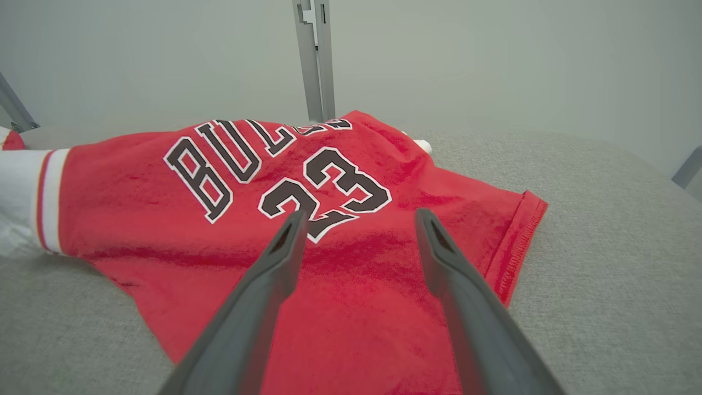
> Could you check if the spot at pixel (258,84) is closer to the camera than 57 inches?
[1] Yes [2] No
1
> For the log: distance between the spot at pixel (108,38) and the spot at pixel (194,93)?
[1] 15 inches [2] 6 inches [3] 23 inches [4] 10 inches
4
> Compare the spot at pixel (334,176) with the spot at pixel (517,265): which one is closer to the camera?
[1] the spot at pixel (517,265) [2] the spot at pixel (334,176)
1
> Let me know the depth of the spot at pixel (108,38).
[1] 57 inches [2] 26 inches [3] 12 inches
2
> Estimate how far from the lens the spot at pixel (632,127) is.
[1] 24 inches [2] 35 inches
1
